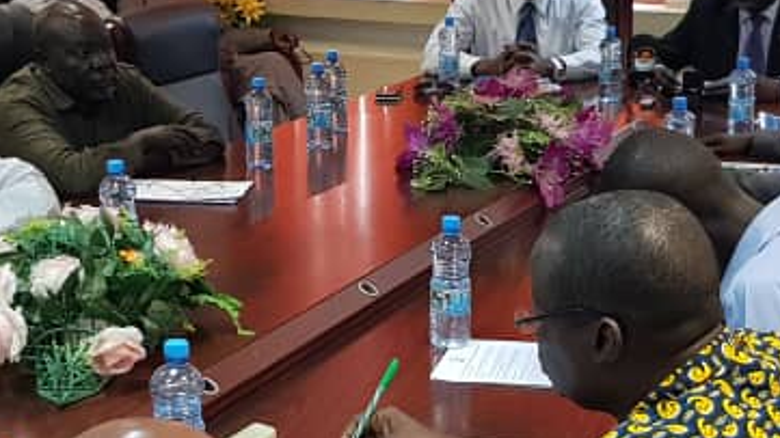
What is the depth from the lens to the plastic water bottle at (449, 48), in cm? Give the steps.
Opposite edges: (447, 18), (450, 87)
True span across the view ≈ 21.6 cm
Apparent span = √((450 - 447)² + (87 - 18)²) = 69 px
Focal length ≈ 1520 px
Depth = focal length · true span / apparent span = 1520 · 21.6 / 69 = 475.8 cm
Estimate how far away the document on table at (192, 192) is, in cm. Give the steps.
Opposite edges: (134, 191), (249, 193)
True span across the view ≈ 24.8 cm
Apparent span = √((249 - 134)² + (193 - 191)²) = 115 px
Depth = focal length · true span / apparent span = 1520 · 24.8 / 115 = 327.8 cm
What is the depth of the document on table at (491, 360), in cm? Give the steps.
Opposite edges: (431, 372), (549, 379)
True span across the view ≈ 18.1 cm
Apparent span = √((549 - 431)² + (379 - 372)²) = 118 px
Depth = focal length · true span / apparent span = 1520 · 18.1 / 118 = 233.2 cm
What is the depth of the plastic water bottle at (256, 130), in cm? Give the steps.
Opposite edges: (255, 75), (261, 173)
True span across the view ≈ 23.4 cm
Apparent span = √((261 - 255)² + (173 - 75)²) = 98 px
Depth = focal length · true span / apparent span = 1520 · 23.4 / 98 = 362.9 cm
